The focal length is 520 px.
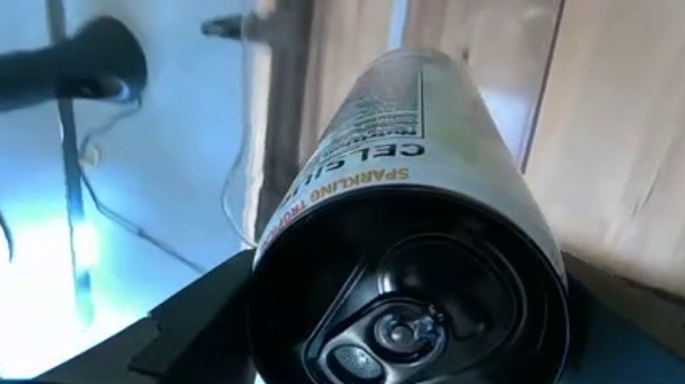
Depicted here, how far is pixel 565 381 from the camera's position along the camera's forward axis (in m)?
0.089

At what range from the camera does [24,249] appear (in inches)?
87.48

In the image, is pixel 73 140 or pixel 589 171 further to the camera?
pixel 73 140

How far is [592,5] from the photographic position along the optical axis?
0.951ft

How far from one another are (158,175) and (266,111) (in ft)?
4.638

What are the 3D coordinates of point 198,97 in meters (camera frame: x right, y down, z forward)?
(-0.411, -0.273, 1.505)

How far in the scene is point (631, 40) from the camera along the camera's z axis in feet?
0.945

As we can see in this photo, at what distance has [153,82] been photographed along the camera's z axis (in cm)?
155.9

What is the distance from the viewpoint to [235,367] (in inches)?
3.31

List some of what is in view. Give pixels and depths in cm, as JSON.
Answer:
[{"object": "can", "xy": [404, 262], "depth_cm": 8.1}]

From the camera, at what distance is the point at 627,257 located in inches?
13.20

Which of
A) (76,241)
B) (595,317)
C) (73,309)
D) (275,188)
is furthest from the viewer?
(73,309)

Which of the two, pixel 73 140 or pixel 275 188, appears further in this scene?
pixel 73 140

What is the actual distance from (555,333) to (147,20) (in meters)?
1.601

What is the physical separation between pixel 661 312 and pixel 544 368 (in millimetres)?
20

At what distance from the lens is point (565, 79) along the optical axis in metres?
0.311

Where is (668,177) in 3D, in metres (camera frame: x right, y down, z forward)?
(0.198, -0.009, 0.307)

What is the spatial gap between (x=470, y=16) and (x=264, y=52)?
14.5 cm
